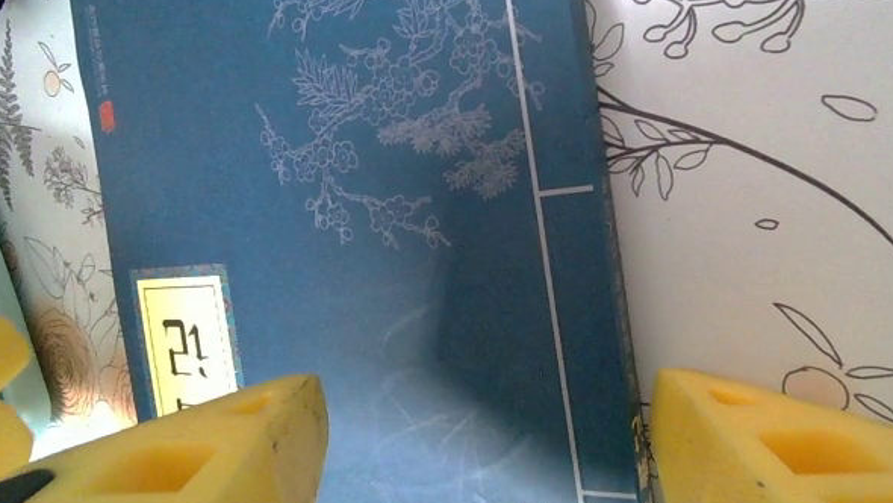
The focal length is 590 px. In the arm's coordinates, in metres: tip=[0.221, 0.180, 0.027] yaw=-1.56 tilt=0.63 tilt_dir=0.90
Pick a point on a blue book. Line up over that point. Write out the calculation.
Blue book: pixel (336, 61)
Going straight down, the gripper lands at: (509, 382)
Error right in the image ≈ -0.033 m
Error up in the image ≈ 0.055 m
Image right, in the arm's axes = (cos(yaw), sin(yaw)) = (cos(-1.56), sin(-1.56)) = (0.011, -1.000)
Image up, in the arm's axes = (-sin(yaw), cos(yaw)) = (1.000, 0.011)
Move = error right · image right + error up · image up = -0.033 · (0.011, -1.000) + 0.055 · (1.000, 0.011) = (0.055, 0.034) m
Goal = tip + move = (0.221, 0.180) + (0.055, 0.034) = (0.276, 0.214) m
Length of the move = √(0.055² + 0.034²) = 0.065 m
Lined up before moving (within 0.02 m)? 0.065 ≥ 0.02, so no
